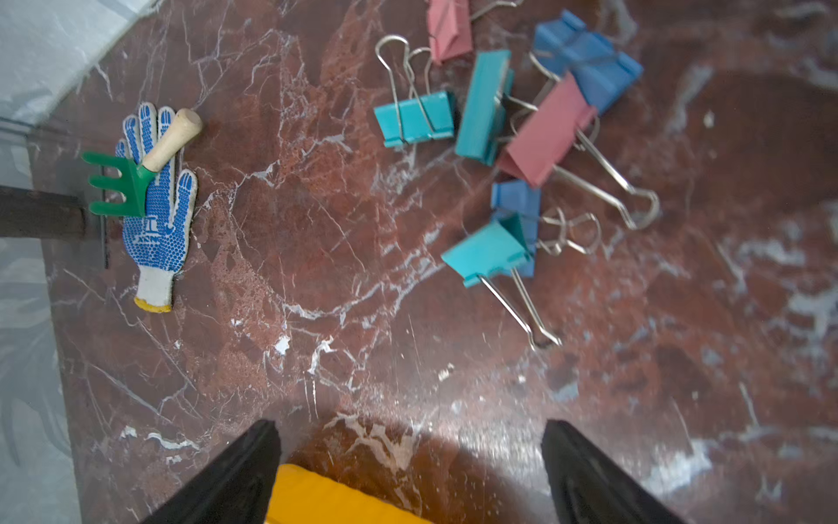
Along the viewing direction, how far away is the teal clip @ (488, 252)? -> Maybe 16.4 centimetres.
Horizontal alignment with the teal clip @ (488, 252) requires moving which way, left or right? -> Pretty sure it's right.
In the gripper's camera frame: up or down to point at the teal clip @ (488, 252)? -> Up from the camera's view.
